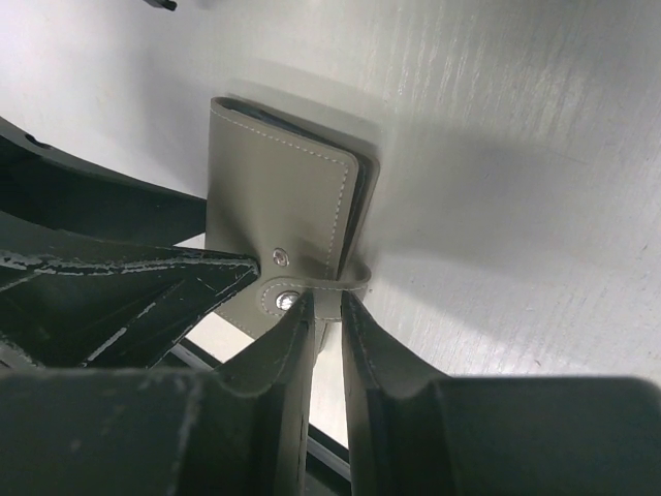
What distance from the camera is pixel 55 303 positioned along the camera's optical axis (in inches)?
4.89

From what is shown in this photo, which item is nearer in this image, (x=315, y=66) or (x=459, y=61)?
(x=459, y=61)

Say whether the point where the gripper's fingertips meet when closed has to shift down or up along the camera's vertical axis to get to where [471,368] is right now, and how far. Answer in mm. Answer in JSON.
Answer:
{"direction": "down", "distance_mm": 29}

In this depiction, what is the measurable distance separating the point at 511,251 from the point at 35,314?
0.15 metres

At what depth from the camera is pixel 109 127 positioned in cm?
23.3

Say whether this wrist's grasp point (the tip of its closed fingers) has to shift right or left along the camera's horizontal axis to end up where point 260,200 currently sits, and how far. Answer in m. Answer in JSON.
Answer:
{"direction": "left", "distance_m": 0.030}

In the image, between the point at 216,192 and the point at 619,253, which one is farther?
the point at 216,192

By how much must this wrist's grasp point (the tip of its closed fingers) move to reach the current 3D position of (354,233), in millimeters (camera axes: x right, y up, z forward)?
(9, 24, 10)

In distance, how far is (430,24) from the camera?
12.6 centimetres

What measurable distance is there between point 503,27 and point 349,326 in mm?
96

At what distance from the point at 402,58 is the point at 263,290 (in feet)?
0.35

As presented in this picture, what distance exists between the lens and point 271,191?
0.16 m

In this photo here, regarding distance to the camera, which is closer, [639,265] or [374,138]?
[639,265]

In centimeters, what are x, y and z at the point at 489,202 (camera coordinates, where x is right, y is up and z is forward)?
(5.1, 1.6, 13.4)

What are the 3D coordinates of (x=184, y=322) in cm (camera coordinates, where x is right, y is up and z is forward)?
(-6.2, -3.0, 16.3)

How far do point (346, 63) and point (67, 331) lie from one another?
5.25 inches

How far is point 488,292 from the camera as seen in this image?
145mm

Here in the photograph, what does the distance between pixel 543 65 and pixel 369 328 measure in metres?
0.09

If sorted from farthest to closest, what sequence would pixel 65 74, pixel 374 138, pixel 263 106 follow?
pixel 65 74 > pixel 263 106 > pixel 374 138

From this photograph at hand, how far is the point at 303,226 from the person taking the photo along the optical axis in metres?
0.16

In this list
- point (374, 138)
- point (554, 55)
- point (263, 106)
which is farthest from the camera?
point (263, 106)

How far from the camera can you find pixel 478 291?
0.482 feet

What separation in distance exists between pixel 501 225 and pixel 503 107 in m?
0.04

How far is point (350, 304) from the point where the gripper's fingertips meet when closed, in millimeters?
22

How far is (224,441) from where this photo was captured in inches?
1.55

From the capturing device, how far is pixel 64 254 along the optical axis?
11.3 centimetres

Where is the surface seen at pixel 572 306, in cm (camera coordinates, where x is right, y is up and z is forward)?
(7.7, -1.9, 13.1)
